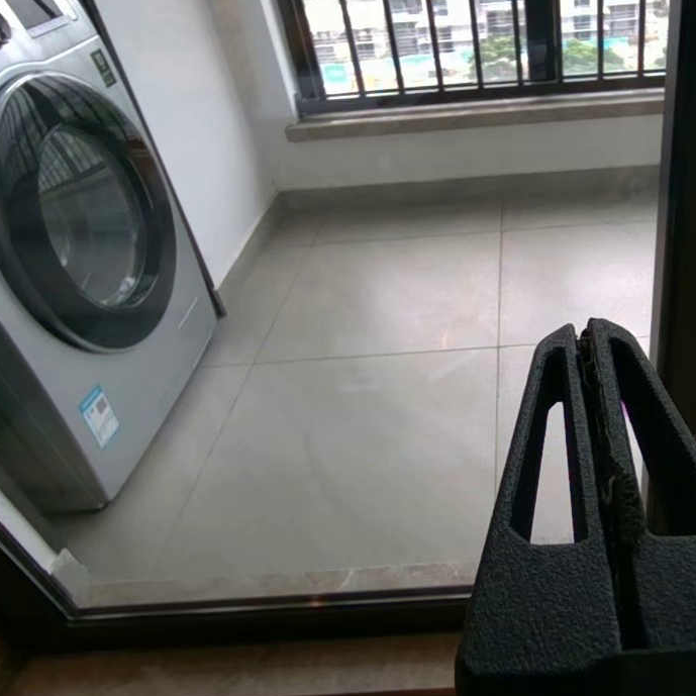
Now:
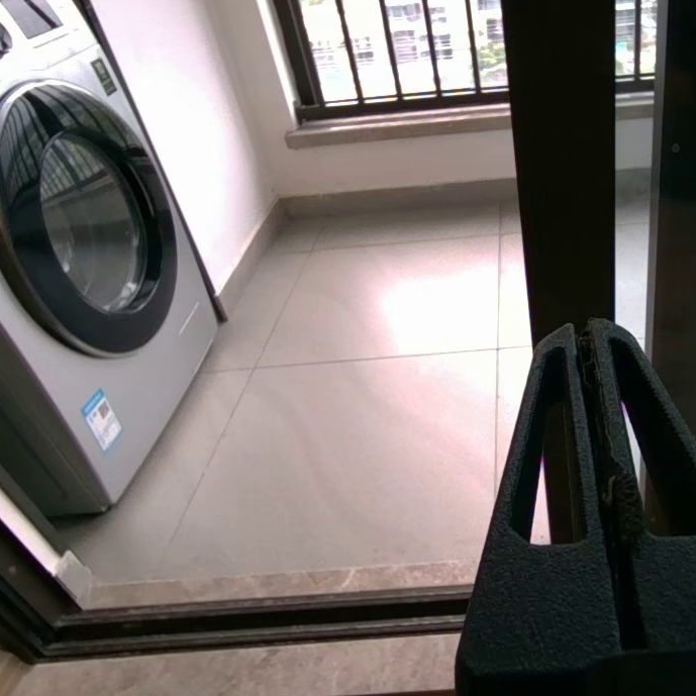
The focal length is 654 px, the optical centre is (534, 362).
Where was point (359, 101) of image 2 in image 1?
[360, 94]
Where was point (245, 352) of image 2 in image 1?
[244, 347]
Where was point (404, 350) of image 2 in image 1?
[405, 347]
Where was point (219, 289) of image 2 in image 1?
[218, 284]
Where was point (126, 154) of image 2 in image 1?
[125, 146]
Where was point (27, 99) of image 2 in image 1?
[26, 90]
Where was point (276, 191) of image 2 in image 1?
[276, 184]
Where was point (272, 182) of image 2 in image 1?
[272, 175]
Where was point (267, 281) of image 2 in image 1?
[266, 276]
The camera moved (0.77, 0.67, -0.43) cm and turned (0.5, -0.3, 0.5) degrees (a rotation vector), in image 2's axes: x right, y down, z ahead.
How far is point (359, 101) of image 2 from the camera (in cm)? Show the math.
Same point in image 1: (360, 94)
Lens distortion: small
Without the rotation = (360, 94) rotated by (-0.5, 0.3, -0.5) degrees = (362, 103)
Parallax in x = 362 − 359 = 3 px, too small to triangulate
Depth ≈ 232.1 cm
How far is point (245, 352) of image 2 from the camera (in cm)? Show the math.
Same point in image 1: (244, 347)
Lens distortion: small
Without the rotation = (244, 347) rotated by (-0.5, 0.3, -0.5) degrees = (248, 355)
Parallax in x = 248 − 245 = 3 px, too small to triangulate
Depth ≈ 165.0 cm
